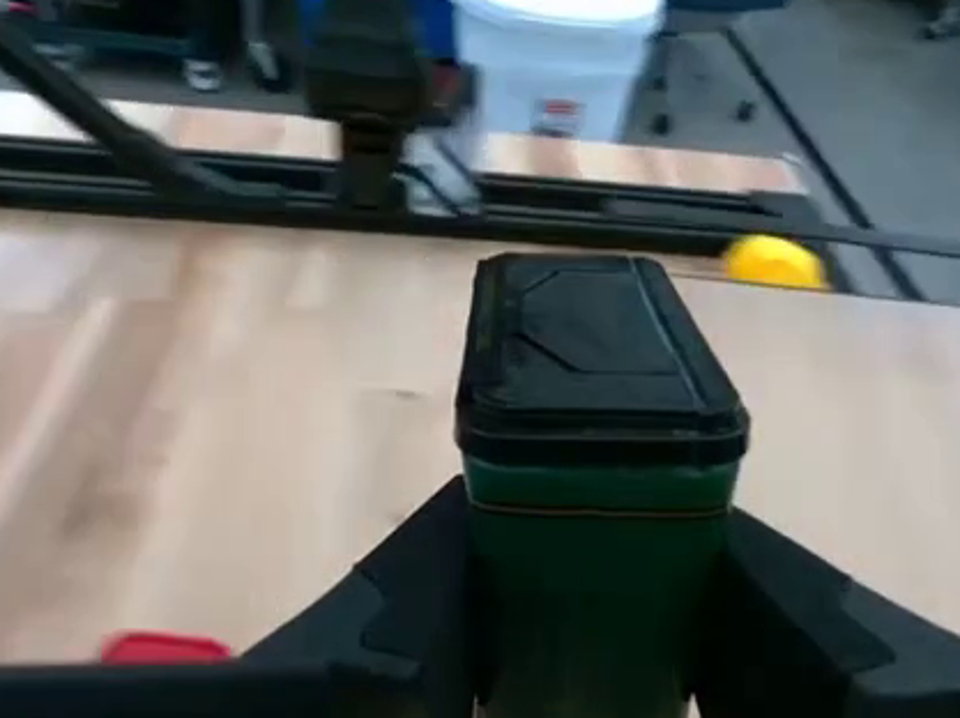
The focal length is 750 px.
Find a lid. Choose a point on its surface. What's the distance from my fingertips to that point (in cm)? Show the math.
Where the fingertips would meet: pixel (582, 512), depth ≈ 10.9 cm
Lid: pixel (595, 387), depth ≈ 7.8 cm
Forward = object depth - fingertip depth = 7.8 - 10.9 = -3.1 cm
Right of the fingertips ≈ -0.2 cm
Down from the fingertips ≈ -1.8 cm
Total distance = sqrt(forward^2 + right^2 + down^2) = sqrt((-3.1)^2 + (-0.2)^2 + (-1.8)^2) = 3.6 cm
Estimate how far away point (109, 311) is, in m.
0.49
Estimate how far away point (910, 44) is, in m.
3.46
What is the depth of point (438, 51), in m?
1.82
